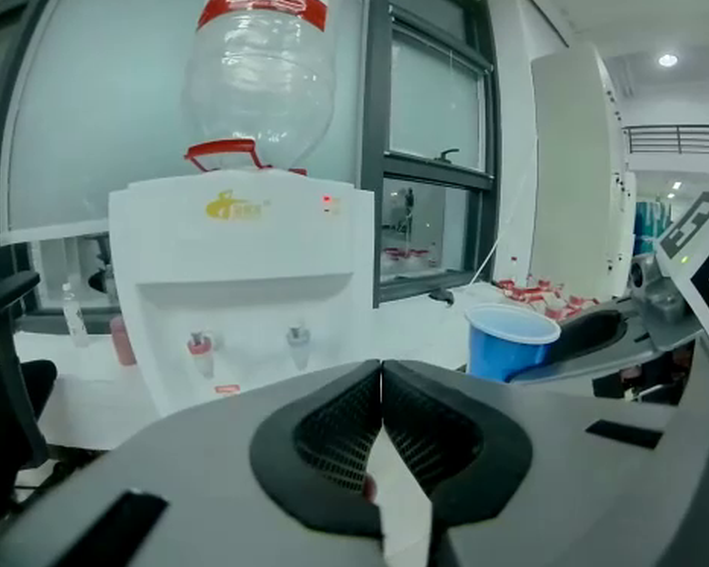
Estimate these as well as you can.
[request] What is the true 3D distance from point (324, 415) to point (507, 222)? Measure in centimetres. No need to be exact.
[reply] around 150 cm
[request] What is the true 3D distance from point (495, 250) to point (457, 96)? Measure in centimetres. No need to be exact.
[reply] around 99 cm
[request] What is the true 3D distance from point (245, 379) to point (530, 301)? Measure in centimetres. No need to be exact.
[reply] around 96 cm
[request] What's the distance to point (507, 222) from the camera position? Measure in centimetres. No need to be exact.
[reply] around 118 cm
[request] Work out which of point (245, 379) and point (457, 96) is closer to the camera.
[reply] point (245, 379)
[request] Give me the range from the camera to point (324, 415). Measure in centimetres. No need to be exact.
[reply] around 7 cm
